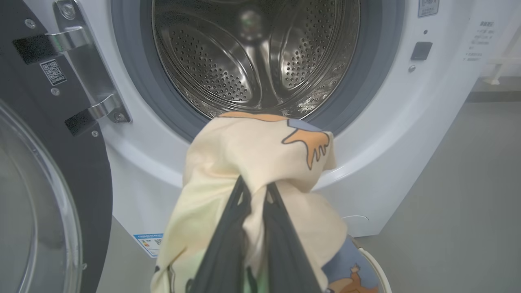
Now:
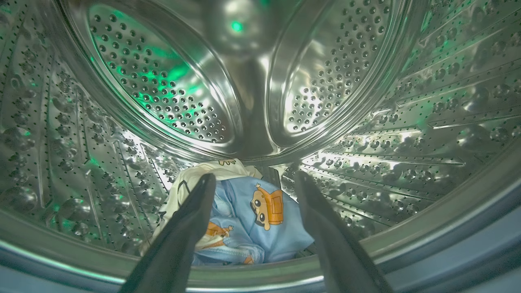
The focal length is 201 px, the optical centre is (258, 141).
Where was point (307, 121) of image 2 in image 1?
[297, 79]
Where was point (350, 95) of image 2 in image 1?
[321, 57]
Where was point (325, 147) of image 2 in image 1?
[309, 93]
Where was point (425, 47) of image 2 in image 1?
[354, 23]
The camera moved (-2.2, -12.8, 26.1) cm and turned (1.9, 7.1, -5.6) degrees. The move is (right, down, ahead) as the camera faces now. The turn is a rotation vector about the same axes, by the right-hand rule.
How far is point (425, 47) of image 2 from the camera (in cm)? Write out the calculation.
Match in image 1: (354, 23)
Lens distortion: too large to triangulate
Depth by eye ≈ 25.7 cm
